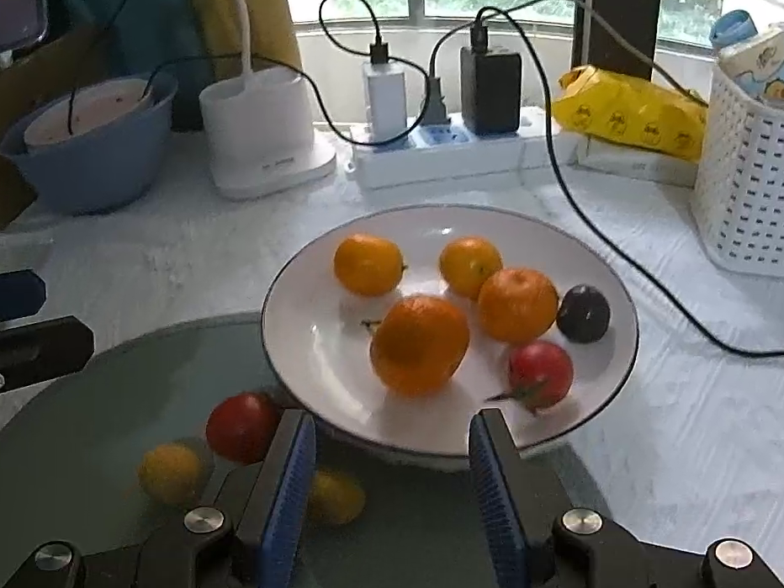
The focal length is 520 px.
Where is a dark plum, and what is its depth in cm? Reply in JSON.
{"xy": [583, 314], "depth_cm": 23.3}
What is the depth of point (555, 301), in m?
0.235
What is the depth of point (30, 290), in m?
0.167
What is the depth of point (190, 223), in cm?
37.0
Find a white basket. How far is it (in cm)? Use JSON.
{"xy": [776, 183], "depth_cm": 23.9}
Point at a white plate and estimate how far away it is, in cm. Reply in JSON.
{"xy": [305, 352], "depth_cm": 24.4}
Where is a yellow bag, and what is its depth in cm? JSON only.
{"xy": [629, 116], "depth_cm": 36.0}
